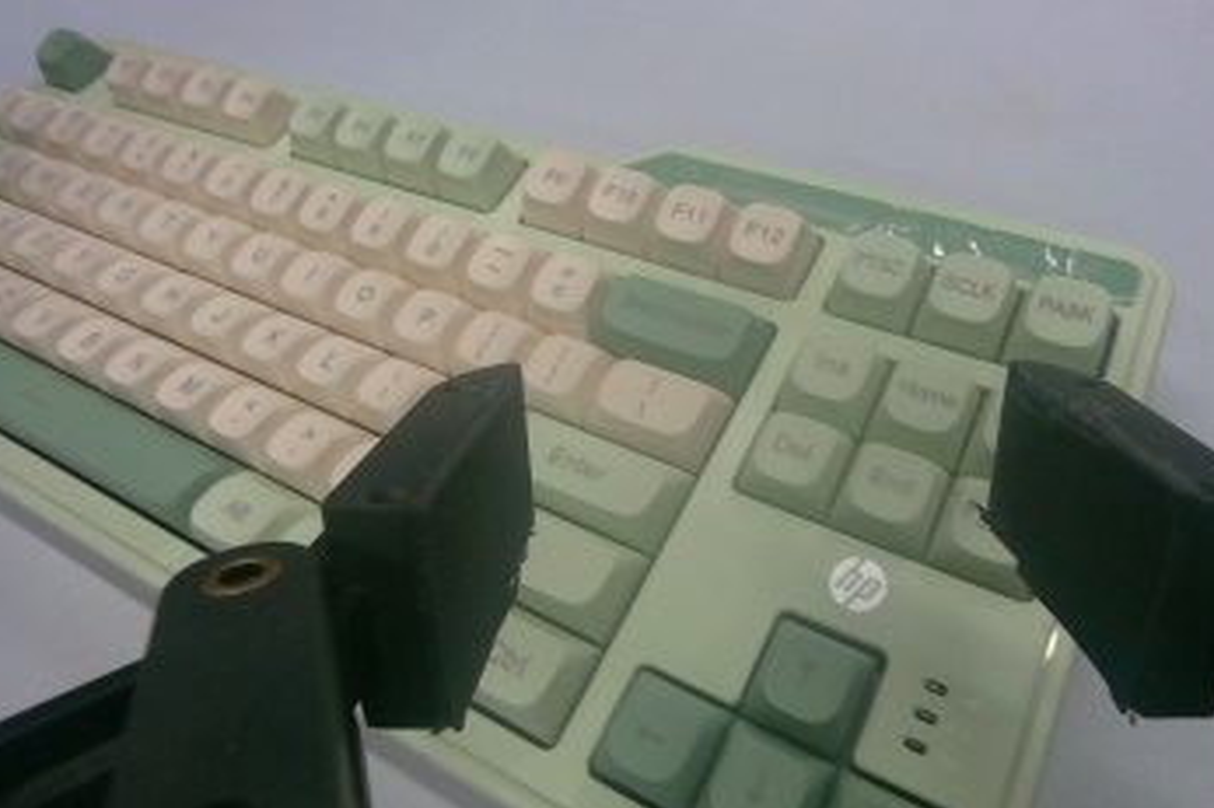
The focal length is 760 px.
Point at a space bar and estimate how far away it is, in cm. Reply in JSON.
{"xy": [110, 445], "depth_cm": 17.0}
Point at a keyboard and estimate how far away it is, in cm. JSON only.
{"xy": [271, 250], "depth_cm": 19.5}
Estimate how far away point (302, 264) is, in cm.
19.1
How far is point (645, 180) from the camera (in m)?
0.180
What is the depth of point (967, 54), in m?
0.260
